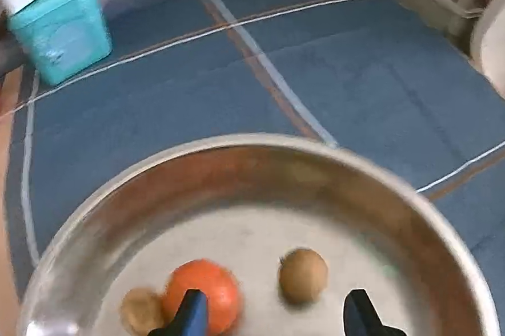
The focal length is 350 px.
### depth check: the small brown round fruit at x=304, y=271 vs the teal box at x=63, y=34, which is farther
teal box

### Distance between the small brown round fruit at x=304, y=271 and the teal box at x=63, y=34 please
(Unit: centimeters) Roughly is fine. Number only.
27

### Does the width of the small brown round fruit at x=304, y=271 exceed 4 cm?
no

